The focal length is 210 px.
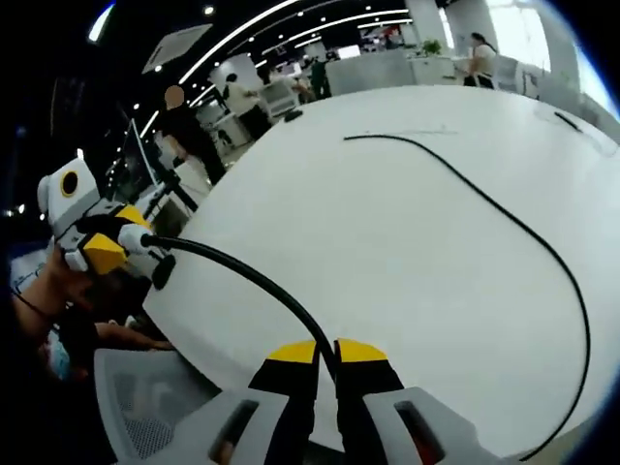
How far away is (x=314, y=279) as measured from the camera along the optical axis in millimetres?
258

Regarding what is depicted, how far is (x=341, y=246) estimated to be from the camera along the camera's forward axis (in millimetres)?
275

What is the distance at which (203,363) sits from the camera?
0.23 m

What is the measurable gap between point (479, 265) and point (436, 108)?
1.790 ft

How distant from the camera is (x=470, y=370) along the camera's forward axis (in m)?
0.12

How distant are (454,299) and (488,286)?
0.04m

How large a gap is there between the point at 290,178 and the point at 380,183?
214 mm

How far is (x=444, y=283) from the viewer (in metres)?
0.19

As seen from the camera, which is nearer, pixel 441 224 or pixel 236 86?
pixel 441 224

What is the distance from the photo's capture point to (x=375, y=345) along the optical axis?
18.0cm

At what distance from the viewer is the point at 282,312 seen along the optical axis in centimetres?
24.3

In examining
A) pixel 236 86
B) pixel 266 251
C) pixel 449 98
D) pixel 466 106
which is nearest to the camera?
pixel 266 251

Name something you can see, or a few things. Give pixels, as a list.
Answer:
- gland (134, 238)
- cable (261, 285)

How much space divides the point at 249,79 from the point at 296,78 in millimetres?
2371

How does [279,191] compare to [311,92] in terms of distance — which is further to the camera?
[311,92]

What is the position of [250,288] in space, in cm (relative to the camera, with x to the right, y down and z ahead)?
(-10.2, 7.0, 28.8)

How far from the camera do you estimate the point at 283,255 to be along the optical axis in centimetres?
30.5

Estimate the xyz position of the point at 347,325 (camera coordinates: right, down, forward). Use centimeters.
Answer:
(3.0, 9.0, 20.5)
